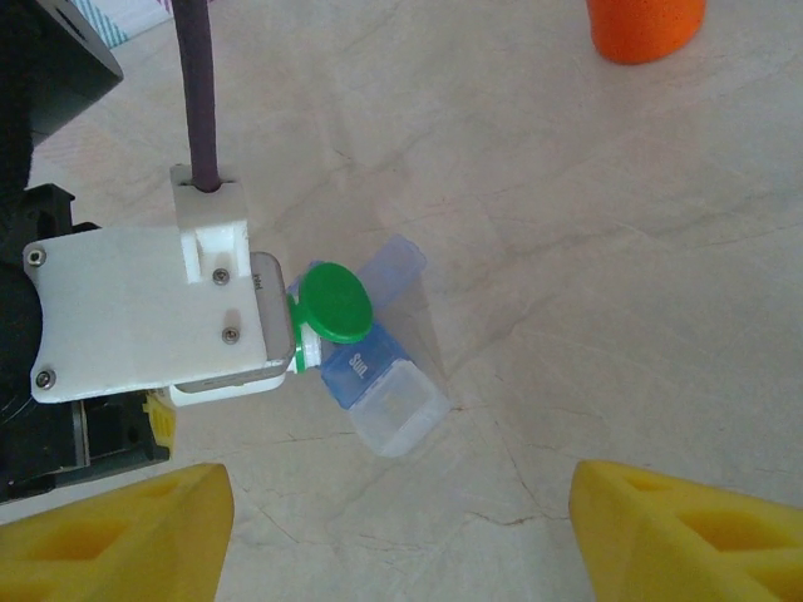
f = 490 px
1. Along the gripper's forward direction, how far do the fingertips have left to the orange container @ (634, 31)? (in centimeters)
20.6 centimeters
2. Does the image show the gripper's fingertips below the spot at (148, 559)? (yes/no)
no
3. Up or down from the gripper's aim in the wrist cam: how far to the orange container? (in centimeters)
up by 8.6 centimeters
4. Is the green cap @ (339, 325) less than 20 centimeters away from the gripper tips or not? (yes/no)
yes
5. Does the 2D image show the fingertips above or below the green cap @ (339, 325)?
below
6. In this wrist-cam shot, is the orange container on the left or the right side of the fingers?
right
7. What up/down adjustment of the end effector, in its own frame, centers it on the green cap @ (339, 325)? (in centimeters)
down by 2.8 centimeters
